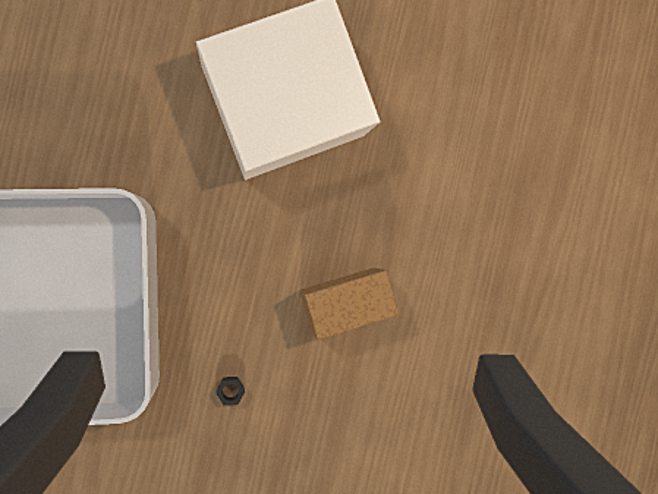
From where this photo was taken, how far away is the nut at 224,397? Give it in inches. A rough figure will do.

~16 inches

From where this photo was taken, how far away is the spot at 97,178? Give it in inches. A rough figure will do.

~16 inches

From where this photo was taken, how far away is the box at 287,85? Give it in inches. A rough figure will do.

~15 inches

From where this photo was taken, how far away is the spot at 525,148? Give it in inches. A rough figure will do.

~18 inches

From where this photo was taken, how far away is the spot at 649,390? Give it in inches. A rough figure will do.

~19 inches

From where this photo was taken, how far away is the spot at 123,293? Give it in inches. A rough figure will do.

~16 inches

